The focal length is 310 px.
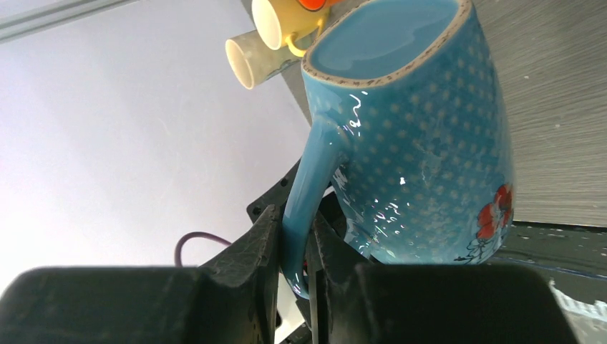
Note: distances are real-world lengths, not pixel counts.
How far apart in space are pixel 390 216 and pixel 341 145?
0.04 metres

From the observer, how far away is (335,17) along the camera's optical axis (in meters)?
0.48

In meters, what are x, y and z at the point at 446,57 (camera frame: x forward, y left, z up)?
(0.089, -0.042, 0.034)

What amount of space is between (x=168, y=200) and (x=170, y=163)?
0.09 meters

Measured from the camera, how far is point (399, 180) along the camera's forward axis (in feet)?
0.36

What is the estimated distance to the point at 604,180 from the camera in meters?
0.29

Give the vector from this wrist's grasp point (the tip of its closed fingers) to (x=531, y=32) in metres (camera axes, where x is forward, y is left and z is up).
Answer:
(0.129, -0.214, 0.148)

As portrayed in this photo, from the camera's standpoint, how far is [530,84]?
0.30m

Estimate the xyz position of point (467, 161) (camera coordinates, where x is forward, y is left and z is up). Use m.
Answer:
(0.110, -0.060, 0.005)

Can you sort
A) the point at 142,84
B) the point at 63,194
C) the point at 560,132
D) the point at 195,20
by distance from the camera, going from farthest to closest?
the point at 195,20, the point at 142,84, the point at 63,194, the point at 560,132

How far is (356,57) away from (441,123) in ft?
0.11

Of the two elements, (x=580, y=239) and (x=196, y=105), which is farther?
(x=196, y=105)

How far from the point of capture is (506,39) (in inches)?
11.73

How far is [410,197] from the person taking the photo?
0.379 ft

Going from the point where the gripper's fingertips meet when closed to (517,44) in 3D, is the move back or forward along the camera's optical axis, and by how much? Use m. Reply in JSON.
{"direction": "forward", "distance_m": 0.143}

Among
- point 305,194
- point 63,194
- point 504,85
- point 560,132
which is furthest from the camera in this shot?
point 63,194

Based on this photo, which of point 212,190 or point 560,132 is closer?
point 560,132

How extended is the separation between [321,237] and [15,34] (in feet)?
2.87

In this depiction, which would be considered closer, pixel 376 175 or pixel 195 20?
pixel 376 175

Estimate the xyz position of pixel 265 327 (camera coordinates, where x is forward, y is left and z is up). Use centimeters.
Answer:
(7.6, 0.8, -3.7)

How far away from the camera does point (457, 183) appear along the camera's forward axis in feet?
0.37

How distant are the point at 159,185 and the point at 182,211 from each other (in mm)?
80

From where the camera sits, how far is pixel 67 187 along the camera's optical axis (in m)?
0.67

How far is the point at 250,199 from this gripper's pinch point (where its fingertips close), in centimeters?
66.2

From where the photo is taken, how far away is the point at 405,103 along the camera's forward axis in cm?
9.2

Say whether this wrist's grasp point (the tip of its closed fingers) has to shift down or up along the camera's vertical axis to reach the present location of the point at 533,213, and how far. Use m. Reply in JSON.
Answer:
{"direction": "down", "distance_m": 0.027}

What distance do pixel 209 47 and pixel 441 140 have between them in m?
0.80
